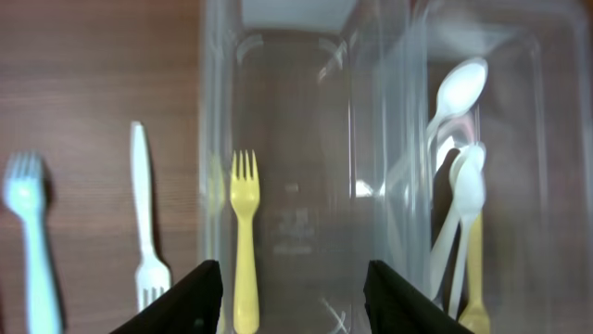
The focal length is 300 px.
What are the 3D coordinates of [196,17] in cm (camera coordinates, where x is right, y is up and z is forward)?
(-9.2, 13.9, 27.6)

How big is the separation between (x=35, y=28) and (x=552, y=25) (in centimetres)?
51.4

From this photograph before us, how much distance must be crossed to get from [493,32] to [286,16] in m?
0.223

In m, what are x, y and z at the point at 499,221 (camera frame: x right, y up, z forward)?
(0.211, -0.056, 0.310)

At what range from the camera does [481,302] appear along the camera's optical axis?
0.951 ft

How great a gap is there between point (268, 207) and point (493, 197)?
0.765ft

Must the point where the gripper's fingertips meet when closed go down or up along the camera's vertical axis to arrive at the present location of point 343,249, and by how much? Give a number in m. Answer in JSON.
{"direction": "down", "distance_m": 0.043}

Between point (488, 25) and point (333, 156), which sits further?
point (488, 25)

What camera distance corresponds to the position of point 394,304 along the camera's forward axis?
0.070 meters

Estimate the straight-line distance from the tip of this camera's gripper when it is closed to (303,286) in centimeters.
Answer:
19.9

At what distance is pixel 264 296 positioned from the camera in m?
0.274

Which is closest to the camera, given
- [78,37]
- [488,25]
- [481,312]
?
[78,37]

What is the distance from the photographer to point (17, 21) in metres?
0.254

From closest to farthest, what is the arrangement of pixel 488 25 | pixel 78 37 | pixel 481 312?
pixel 78 37
pixel 481 312
pixel 488 25

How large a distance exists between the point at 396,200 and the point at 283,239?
116 millimetres

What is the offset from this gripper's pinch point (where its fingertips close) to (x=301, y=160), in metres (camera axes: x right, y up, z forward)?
(0.005, 0.041, 0.188)

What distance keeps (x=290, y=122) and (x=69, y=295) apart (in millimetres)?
242

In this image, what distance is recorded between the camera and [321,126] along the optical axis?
11.32 inches

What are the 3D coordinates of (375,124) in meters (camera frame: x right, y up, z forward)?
(0.077, 0.042, 0.295)

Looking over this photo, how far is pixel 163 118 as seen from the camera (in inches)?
10.55

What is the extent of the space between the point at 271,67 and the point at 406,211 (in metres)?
0.190

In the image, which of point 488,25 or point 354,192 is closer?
point 354,192

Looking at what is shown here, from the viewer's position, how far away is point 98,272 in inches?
10.04

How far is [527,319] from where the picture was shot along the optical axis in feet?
1.018

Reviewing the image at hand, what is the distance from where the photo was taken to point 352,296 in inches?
11.22

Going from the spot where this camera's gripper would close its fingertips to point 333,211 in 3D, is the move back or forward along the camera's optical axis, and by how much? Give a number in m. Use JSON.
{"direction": "forward", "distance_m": 0.190}
